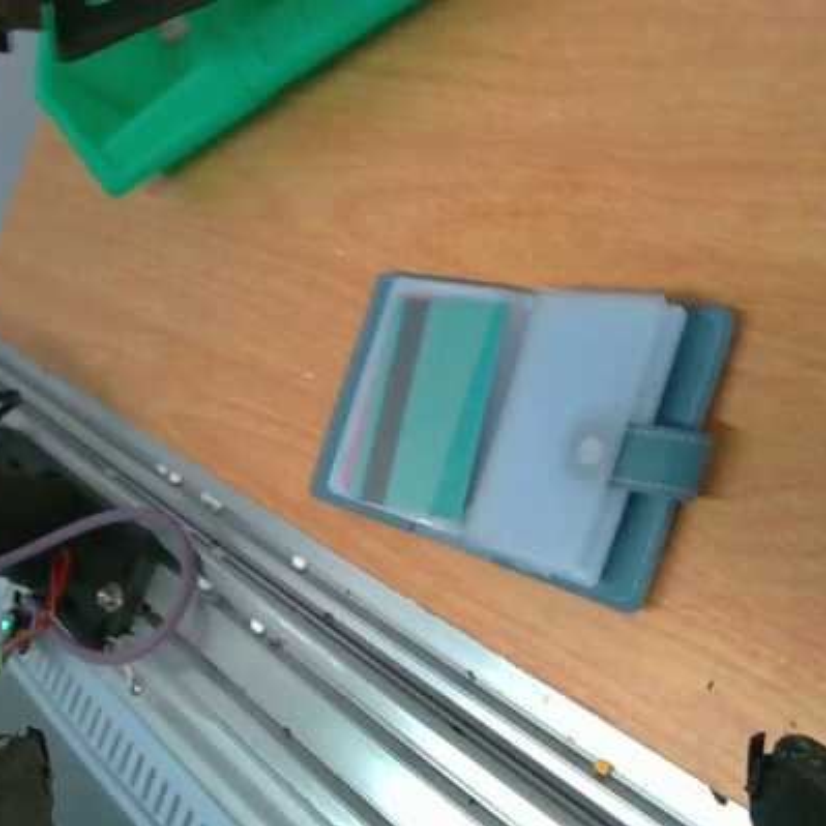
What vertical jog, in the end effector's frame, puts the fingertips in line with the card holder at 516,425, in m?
down: 0.034m
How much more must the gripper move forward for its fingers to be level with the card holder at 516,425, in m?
0.201m
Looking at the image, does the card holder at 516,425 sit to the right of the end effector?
yes
